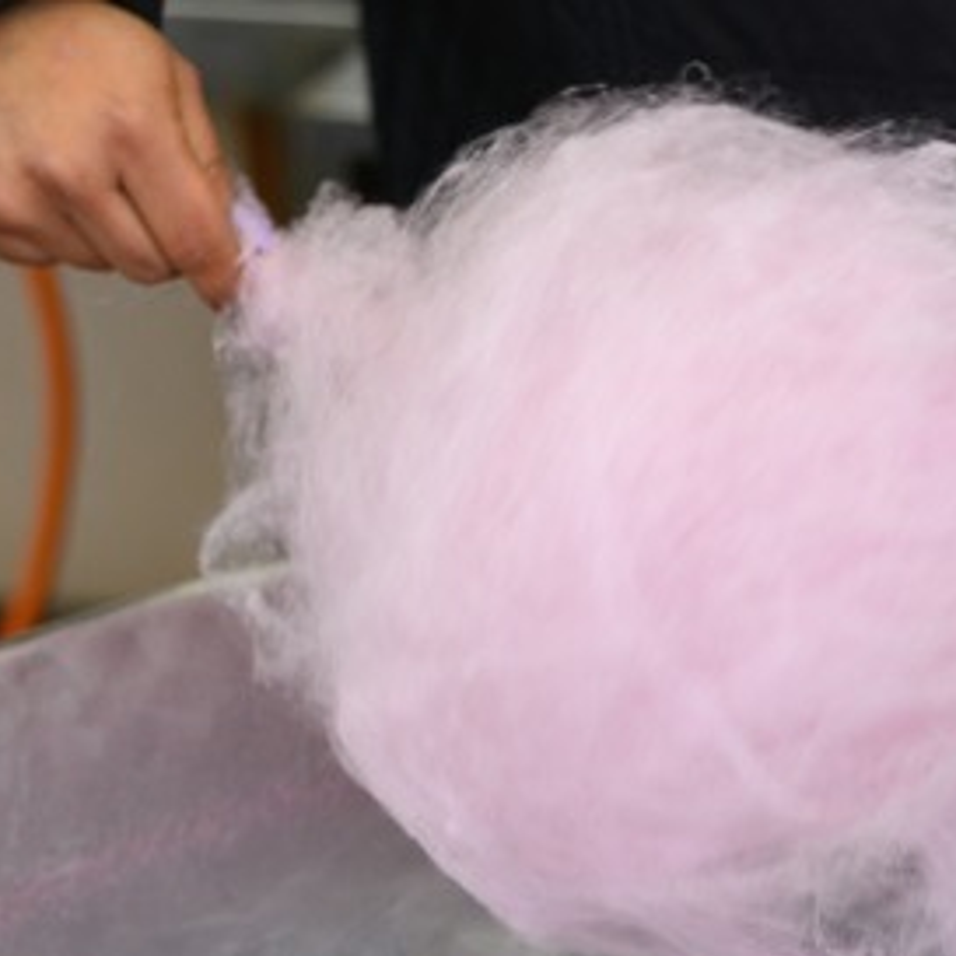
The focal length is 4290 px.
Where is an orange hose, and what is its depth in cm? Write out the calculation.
Position in the image: (50, 456)
Edge pixels: (26, 628), (57, 278)
Size in pixels = sqrt((57 - 26)^2 + (628 - 278)^2) = 351 px
Actual size: about 17.2 cm
Distance from the camera = focal length * actual size / size in pixels = 4290 * 17.2 / 351 = 210.2 cm
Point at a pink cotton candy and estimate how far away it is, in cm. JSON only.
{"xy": [807, 562], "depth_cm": 103.2}
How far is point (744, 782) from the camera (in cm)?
105.0
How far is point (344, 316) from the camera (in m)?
1.112
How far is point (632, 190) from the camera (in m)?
1.080
